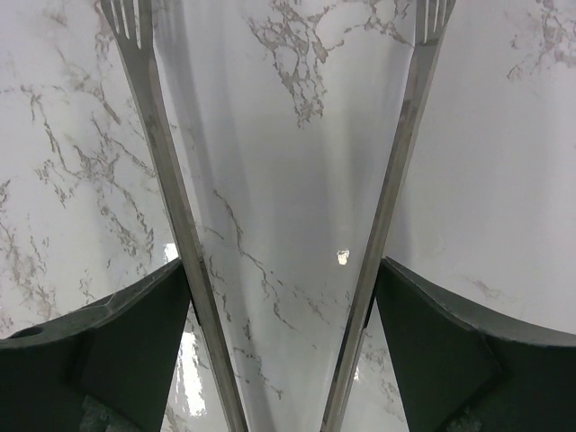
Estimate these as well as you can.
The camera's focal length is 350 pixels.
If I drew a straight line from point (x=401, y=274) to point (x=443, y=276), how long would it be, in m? 0.045 meters
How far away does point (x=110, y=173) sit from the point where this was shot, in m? 0.151 meters
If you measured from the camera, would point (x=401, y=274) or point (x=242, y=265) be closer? Point (x=401, y=274)
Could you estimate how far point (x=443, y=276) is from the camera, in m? 0.154 meters
